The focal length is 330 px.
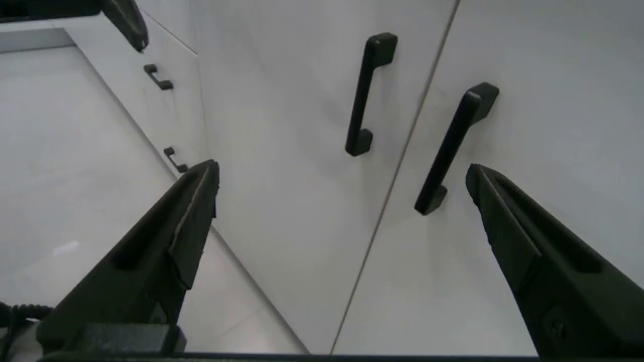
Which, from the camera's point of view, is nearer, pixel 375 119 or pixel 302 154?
pixel 375 119

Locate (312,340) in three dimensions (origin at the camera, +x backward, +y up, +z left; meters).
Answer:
(-0.556, -0.276, 0.011)

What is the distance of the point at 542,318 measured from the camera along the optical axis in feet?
0.26

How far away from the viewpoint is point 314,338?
1.783 ft

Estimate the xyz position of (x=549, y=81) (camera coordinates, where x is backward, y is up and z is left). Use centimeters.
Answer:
(-17.7, 5.3, -12.6)

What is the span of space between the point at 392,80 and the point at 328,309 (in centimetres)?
34.2

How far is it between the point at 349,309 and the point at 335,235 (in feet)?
0.36

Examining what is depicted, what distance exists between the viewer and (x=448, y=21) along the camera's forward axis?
209mm

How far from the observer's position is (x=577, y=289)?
69 millimetres

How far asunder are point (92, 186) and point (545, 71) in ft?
3.83

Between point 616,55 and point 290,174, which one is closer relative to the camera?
point 616,55

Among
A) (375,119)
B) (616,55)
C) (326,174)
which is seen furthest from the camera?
(326,174)

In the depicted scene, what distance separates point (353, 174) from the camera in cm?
32.9

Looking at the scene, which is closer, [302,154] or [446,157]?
[446,157]

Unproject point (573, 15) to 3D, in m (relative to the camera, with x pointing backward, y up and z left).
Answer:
(-0.161, 0.081, -0.126)

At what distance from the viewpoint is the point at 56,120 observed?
1.23 m

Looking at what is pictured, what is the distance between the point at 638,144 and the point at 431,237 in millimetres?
151

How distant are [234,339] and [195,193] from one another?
751 millimetres

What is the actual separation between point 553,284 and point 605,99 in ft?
0.45

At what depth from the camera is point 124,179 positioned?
1040mm

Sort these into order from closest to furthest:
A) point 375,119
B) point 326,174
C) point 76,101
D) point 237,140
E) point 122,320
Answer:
point 122,320 → point 375,119 → point 326,174 → point 237,140 → point 76,101

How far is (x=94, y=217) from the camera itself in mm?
920

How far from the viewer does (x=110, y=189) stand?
39.50 inches
